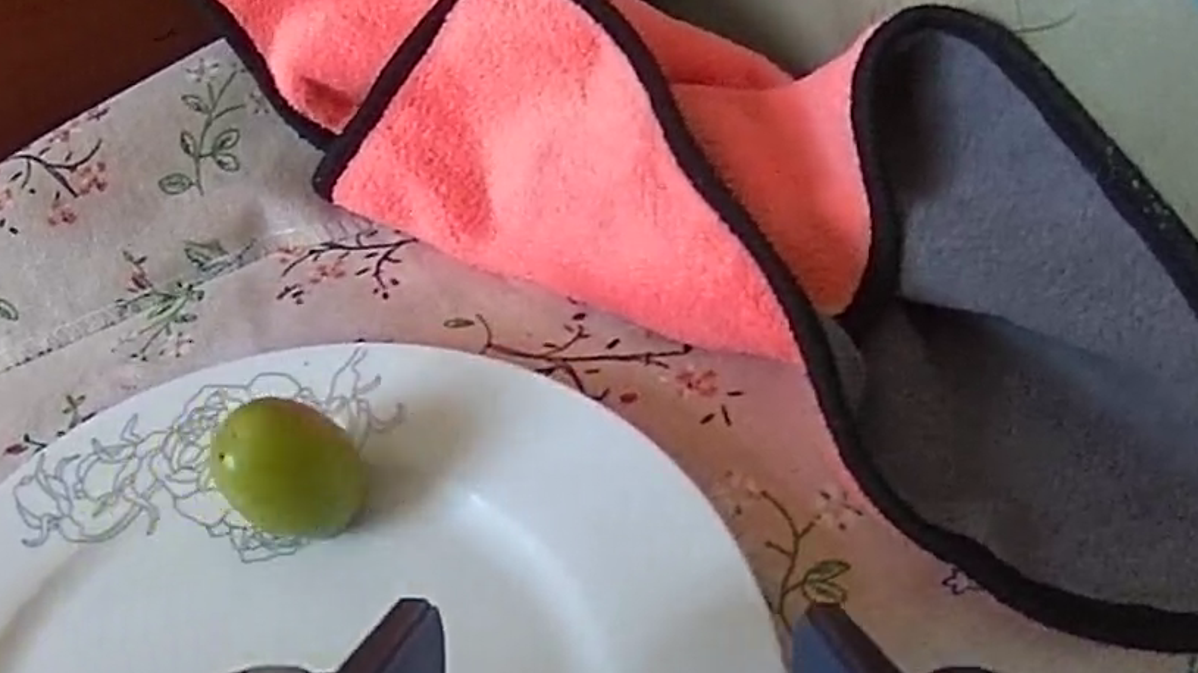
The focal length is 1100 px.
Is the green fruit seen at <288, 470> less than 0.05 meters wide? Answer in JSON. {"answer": true}
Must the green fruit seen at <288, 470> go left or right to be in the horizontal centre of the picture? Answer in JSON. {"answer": "right"}
